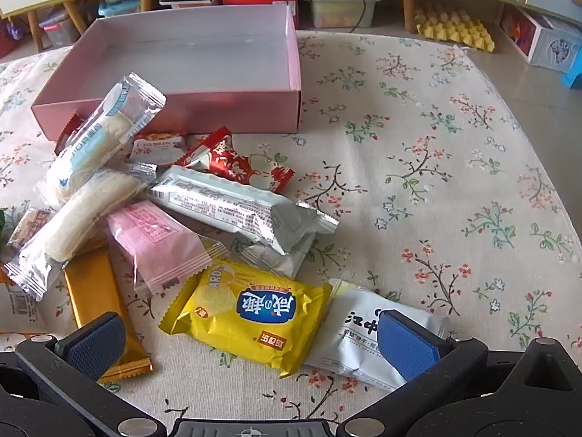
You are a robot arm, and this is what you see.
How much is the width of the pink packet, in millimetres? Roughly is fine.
My estimate is 36mm.

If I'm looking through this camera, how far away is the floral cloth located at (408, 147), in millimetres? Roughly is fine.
Around 319mm.

